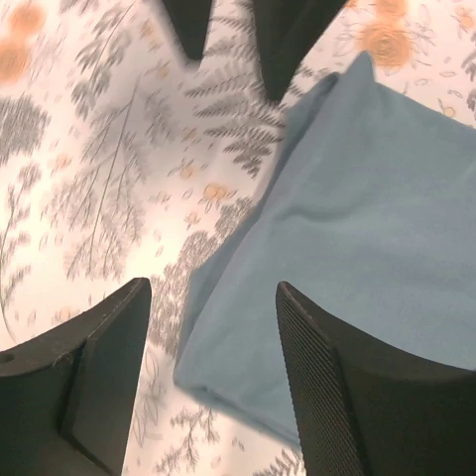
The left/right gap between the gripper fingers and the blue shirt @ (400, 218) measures 13.4 centimetres to the right.
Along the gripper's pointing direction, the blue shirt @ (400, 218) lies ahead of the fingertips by 10.8 centimetres.
